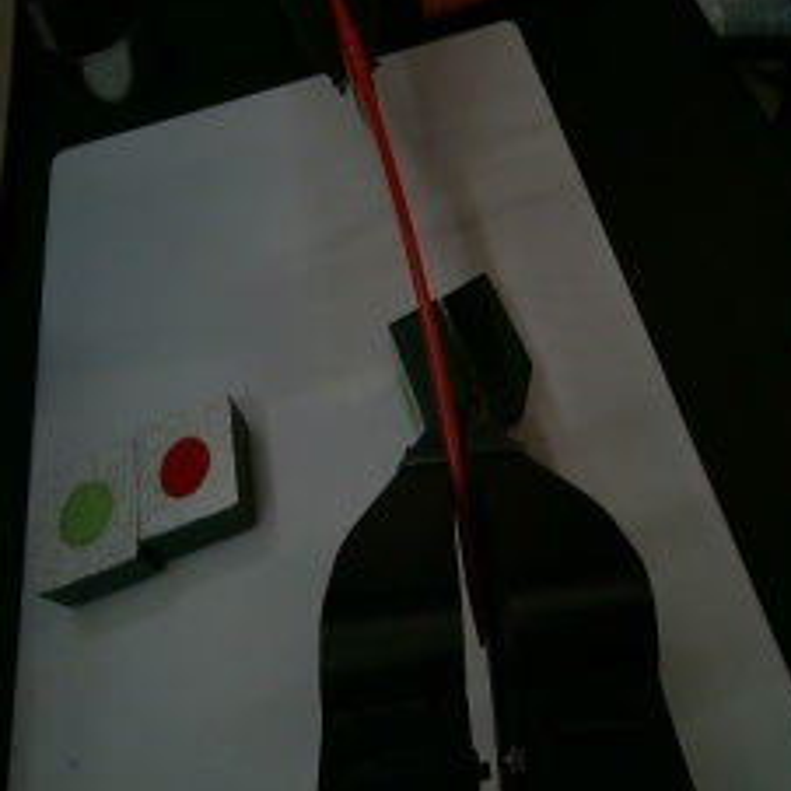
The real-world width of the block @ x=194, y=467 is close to 3.7 centimeters.
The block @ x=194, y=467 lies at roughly 19.2 centimeters from the camera.
